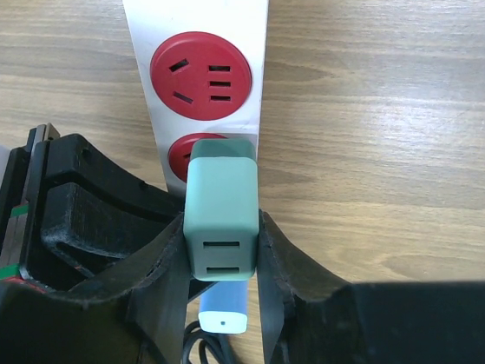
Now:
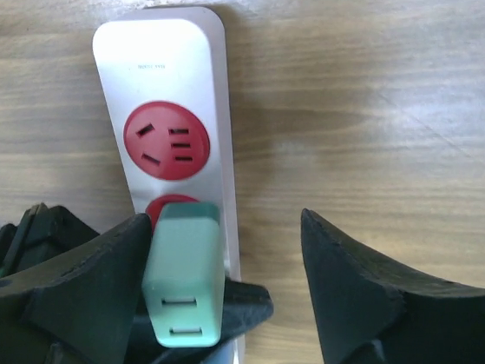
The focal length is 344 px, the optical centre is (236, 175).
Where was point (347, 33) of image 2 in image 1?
[317, 6]
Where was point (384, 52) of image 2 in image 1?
[342, 24]
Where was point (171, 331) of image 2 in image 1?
moved
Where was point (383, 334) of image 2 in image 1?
on the gripper
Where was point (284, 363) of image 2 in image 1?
hidden
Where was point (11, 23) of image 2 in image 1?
out of view
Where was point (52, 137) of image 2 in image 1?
[70, 65]
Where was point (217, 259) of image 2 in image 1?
moved
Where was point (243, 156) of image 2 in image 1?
hidden
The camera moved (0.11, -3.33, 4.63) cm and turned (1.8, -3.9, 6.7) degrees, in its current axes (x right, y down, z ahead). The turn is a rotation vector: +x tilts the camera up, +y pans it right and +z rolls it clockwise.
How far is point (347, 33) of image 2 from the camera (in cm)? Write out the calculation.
In image 1: (317, 6)
Lens distortion: small
Without the rotation = (317, 6) rotated by (-1.8, 3.9, -6.7) degrees = (321, 7)
Parallax in x = 321 − 347 = -26 px
Pixels from centre = 321 − 236 = 85 px
Depth = (focal length × move right − pixels from centre × move ahead) ÷ parallax = (344 × 0.11 − 85 × 4.63) ÷ (-26) = (37.84 − 393.55) ÷ (-26) = -355.71 ÷ (-26) = 13.7 cm
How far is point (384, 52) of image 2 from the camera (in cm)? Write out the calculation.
In image 1: (342, 24)
Lens distortion: small
Without the rotation = (342, 24) rotated by (-1.8, 3.9, -6.7) degrees = (348, 21)
Parallax in x = 348 − 384 = -36 px
Pixels from centre = 348 − 236 = 112 px
Depth = (focal length × move right − pixels from centre × move ahead) ÷ parallax = (344 × 0.11 − 112 × 4.63) ÷ (-36) = (37.84 − 518.56) ÷ (-36) = -480.72 ÷ (-36) = 13.4 cm
